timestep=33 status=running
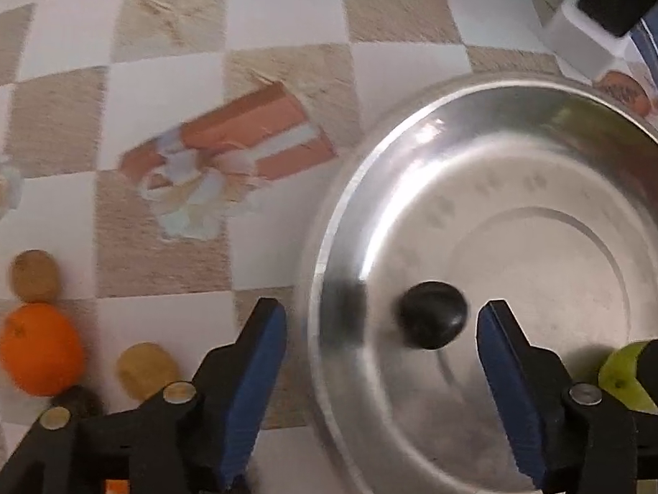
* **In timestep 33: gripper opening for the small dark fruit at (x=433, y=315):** 3.0 centimetres
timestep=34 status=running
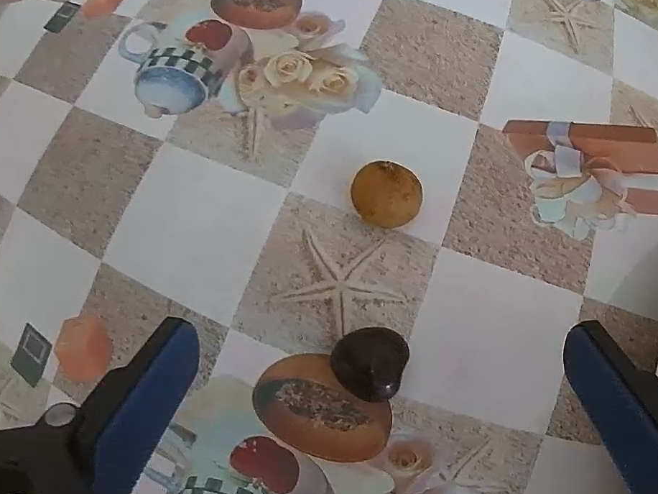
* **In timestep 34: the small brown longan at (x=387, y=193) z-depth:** 16.1 centimetres
